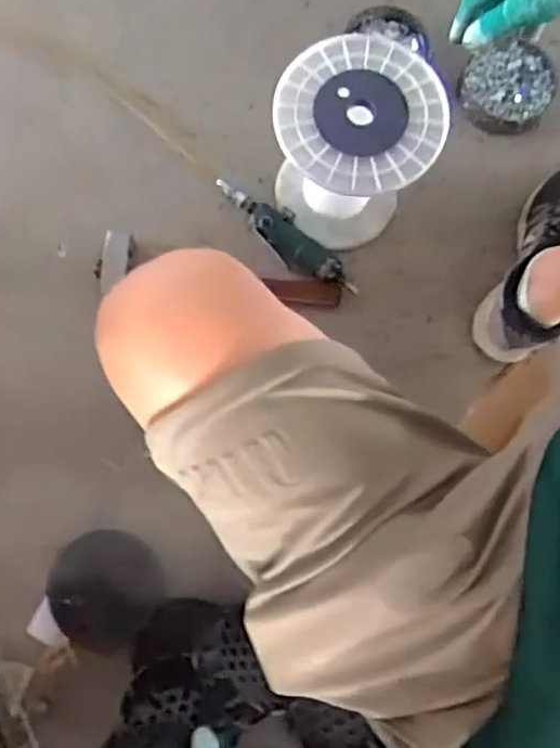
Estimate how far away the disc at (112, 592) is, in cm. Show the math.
Opposite edges: (105, 529), (105, 654)
Physical span ≈ 15.6 cm
Span in the image = 654 - 529 = 125 px
Focal length ≈ 650 px
Distance = focal length * physical span / span in the image = 650 * 15.6 / 125 = 81.1 cm
